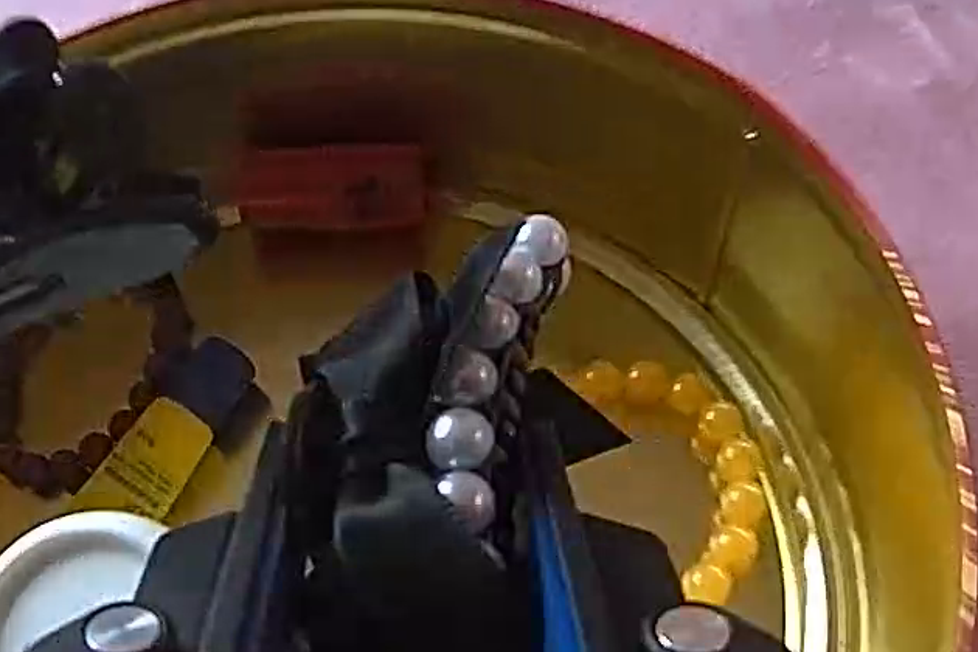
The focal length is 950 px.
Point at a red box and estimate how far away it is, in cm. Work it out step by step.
Pixel: (331, 180)
Endpoints: (235, 188), (424, 188)
Size in pixels = 424 - 235 = 189 px
Actual size: about 5.6 cm
Depth = focal length * actual size / size in pixels = 950 * 5.6 / 189 = 28.1 cm
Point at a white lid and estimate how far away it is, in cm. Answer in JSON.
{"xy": [52, 599], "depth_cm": 16.6}
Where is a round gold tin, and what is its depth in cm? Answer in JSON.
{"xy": [859, 421], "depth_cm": 19.2}
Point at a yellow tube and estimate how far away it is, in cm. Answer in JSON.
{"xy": [160, 452], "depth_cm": 23.7}
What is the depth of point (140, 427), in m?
0.240
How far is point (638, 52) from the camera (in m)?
0.219
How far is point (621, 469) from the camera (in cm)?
23.4
